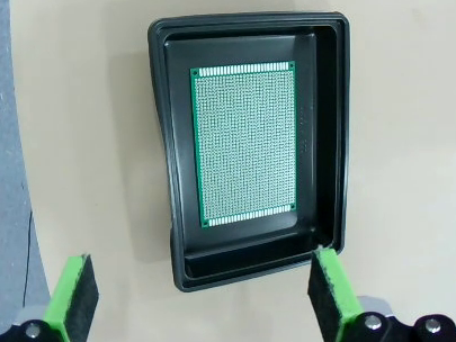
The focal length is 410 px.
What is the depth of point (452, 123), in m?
0.359
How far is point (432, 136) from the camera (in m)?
0.354
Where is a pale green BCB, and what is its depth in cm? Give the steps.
Location: (244, 145)
Edges: (242, 64), (251, 219)
Size in pixels = sqrt((251 - 242)^2 + (219 - 64)^2) = 155 px
True size: about 11.9 cm
Depth = focal length * true size / size in pixels = 410 * 11.9 / 155 = 31.5 cm
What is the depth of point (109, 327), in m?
0.303
